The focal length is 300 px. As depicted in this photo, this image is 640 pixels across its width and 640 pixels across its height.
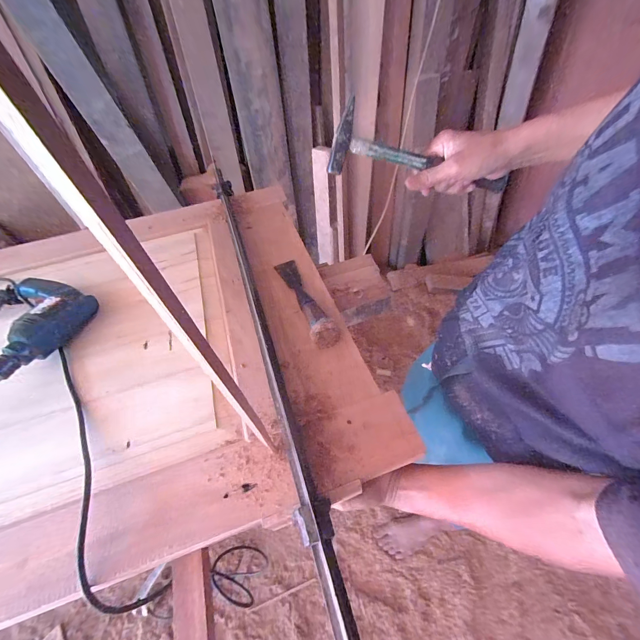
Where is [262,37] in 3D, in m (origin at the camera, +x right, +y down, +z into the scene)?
(-0.185, -0.915, 0.977)

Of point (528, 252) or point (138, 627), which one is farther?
point (138, 627)

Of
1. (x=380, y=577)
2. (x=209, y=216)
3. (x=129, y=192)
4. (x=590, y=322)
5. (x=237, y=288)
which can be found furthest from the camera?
(x=129, y=192)

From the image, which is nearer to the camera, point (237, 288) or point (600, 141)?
point (600, 141)

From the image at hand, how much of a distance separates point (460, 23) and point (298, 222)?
0.87m

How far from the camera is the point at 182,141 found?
110.9cm

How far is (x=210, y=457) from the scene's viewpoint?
40.6 cm

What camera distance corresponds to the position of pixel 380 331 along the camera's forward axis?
56.63 inches

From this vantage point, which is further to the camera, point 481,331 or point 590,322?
point 481,331

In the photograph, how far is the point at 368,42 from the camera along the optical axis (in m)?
1.06

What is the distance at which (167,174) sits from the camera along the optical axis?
1.16 metres

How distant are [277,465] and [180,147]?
1195 millimetres

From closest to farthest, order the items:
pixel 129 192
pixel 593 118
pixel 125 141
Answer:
1. pixel 593 118
2. pixel 125 141
3. pixel 129 192

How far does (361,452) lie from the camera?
0.40m

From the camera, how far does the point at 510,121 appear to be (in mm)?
1282

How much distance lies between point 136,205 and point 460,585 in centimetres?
172.3

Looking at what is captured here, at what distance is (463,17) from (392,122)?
13.46 inches

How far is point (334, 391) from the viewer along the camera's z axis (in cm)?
45.4

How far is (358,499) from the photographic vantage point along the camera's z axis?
41.0 centimetres

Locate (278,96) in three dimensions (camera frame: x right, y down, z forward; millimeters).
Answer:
(-144, -780, 1056)

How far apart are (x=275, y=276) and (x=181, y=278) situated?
0.21m

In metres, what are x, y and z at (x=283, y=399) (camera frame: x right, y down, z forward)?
(-0.054, 0.116, 0.442)

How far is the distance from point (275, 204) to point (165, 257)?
312 millimetres
